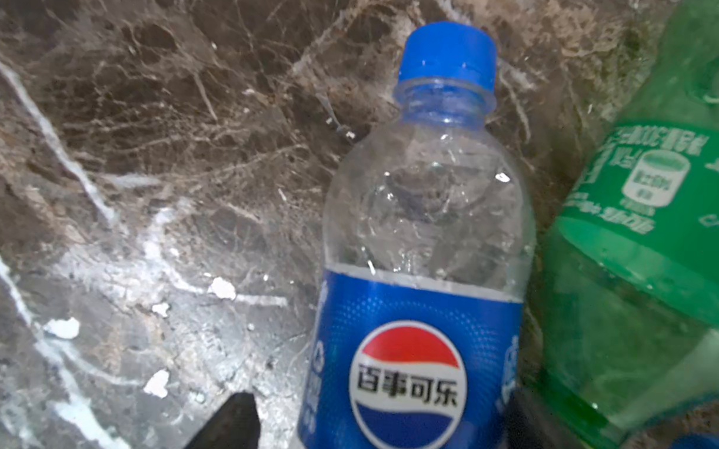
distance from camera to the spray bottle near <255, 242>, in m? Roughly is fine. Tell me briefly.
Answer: I don't see a spray bottle.
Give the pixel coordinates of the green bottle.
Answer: <704, 215>
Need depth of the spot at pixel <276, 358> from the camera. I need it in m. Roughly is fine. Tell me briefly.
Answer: Around 0.15 m.
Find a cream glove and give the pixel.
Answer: This image doesn't seem to have a cream glove in it.
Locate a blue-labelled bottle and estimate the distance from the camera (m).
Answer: <420, 265>, 0.10 m
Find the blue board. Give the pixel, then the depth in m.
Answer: I can't tell, because I don't see any blue board.
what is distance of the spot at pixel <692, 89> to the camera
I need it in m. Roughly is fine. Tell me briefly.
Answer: It's roughly 0.10 m from the lens.
